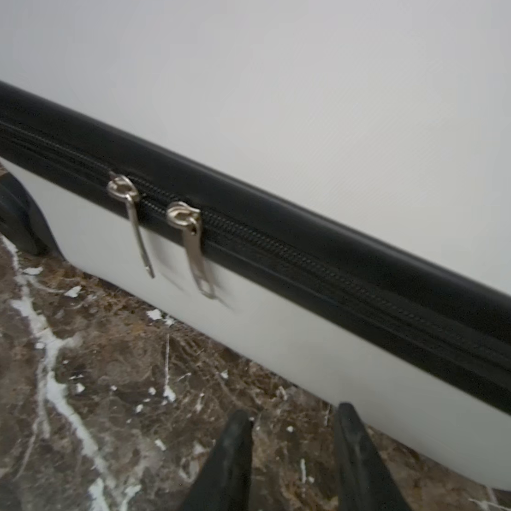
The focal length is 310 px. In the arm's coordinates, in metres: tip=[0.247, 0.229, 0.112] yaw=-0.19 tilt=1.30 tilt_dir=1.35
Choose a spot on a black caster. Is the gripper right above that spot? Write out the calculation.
Black caster: at (0, 195)
Spot straight below the gripper: (270, 498)
Gap right in the image ≈ -0.191 m
Gap up in the image ≈ 0.132 m
Image right, in the arm's axes = (cos(yaw), sin(yaw)) = (cos(-0.19), sin(-0.19)) = (0.982, -0.189)
Image up, in the arm's axes = (-sin(yaw), cos(yaw)) = (0.189, 0.982)
Move = gap right × image right + gap up × image up = -0.191 × (0.982, -0.189) + 0.132 × (0.189, 0.982) = (-0.163, 0.166) m
Goal = tip + move = (0.247, 0.229) + (-0.163, 0.166) = (0.084, 0.395) m
Distance to move = √((-0.163)² + 0.166²) = 0.233 m
Lined up (within 0.02 m)? 0.233 ≥ 0.02, so no
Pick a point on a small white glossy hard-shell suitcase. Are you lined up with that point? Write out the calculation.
Small white glossy hard-shell suitcase: at (406, 176)
Spot straight below the gripper: (270, 498)
Gap right in the image ≈ 0.021 m
Gap up in the image ≈ 0.037 m
Image right, in the arm's axes = (cos(yaw), sin(yaw)) = (cos(-0.19), sin(-0.19)) = (0.982, -0.189)
Image up, in the arm's axes = (-sin(yaw), cos(yaw)) = (0.189, 0.982)
Move = gap right × image right + gap up × image up = 0.021 × (0.982, -0.189) + 0.037 × (0.189, 0.982) = (0.028, 0.032) m
Goal = tip + move = (0.247, 0.229) + (0.028, 0.032) = (0.275, 0.261) m
Distance to move = √(0.028² + 0.032²) = 0.043 m
Lined up (within 0.02 m)? 0.043 ≥ 0.02, so no
